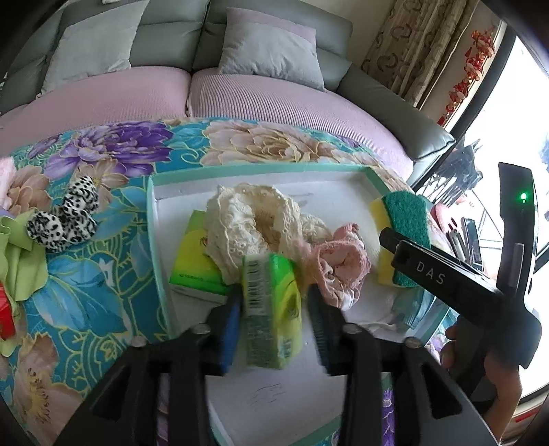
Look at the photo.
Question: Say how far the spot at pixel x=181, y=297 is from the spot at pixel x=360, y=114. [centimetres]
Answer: Straight-line distance, the spot at pixel x=181, y=297 to the spot at pixel x=360, y=114: 77.3cm.

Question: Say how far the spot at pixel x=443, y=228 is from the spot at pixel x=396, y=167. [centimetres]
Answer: Straight-line distance, the spot at pixel x=443, y=228 to the spot at pixel x=396, y=167: 34.9cm.

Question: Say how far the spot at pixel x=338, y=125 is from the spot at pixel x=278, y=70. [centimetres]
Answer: Straight-line distance, the spot at pixel x=338, y=125 to the spot at pixel x=278, y=70: 33.3cm.

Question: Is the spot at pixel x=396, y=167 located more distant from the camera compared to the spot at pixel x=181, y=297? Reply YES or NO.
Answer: YES

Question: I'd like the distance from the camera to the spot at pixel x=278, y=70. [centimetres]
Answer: From the look of it, the spot at pixel x=278, y=70 is 55.7cm from the camera.

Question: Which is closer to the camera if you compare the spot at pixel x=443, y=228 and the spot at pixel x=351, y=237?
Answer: Comparing the spot at pixel x=443, y=228 and the spot at pixel x=351, y=237, the smaller distance from the camera belongs to the spot at pixel x=351, y=237.

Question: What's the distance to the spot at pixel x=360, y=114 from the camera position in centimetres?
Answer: Relative to the camera, the spot at pixel x=360, y=114 sits at a depth of 61.4cm.

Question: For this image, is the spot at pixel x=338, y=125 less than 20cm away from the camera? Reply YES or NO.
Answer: NO

